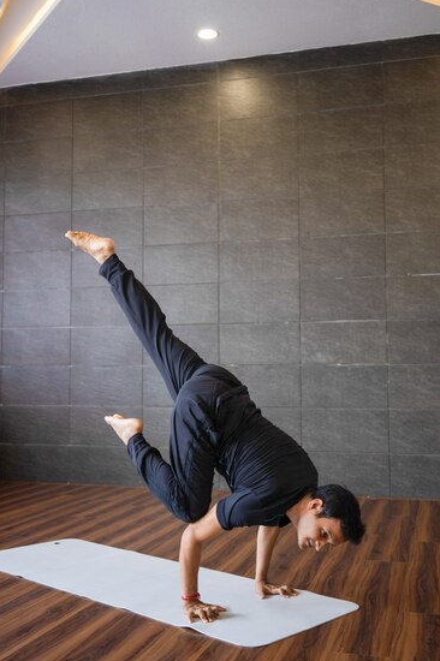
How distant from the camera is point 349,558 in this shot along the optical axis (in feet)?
11.4

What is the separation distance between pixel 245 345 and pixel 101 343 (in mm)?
1173

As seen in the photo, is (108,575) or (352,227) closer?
(108,575)

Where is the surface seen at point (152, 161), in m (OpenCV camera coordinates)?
(-0.53, -1.33, 5.81)

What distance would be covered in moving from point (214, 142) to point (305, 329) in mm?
1611

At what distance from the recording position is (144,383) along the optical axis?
5.70 metres

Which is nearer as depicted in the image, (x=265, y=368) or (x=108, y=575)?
(x=108, y=575)

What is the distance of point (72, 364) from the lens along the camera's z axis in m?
5.89

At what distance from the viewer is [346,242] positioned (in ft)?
17.4

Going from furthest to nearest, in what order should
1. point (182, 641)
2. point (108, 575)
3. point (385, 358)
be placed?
point (385, 358)
point (108, 575)
point (182, 641)

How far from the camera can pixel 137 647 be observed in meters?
2.33

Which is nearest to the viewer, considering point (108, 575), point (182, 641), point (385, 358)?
point (182, 641)

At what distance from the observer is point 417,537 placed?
3916 millimetres

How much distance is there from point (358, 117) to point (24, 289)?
295 centimetres

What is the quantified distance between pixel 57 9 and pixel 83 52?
72cm

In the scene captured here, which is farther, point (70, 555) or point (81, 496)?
point (81, 496)

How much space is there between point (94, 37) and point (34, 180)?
4.42ft

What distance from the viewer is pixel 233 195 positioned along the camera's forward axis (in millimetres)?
5594

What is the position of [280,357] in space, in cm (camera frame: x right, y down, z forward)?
(44, 20, 539)

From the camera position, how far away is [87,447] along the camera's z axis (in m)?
5.83

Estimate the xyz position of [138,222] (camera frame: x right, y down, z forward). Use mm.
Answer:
(-636, -843, 5797)

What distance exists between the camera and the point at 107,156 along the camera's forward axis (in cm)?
592

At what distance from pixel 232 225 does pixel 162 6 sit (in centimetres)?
160
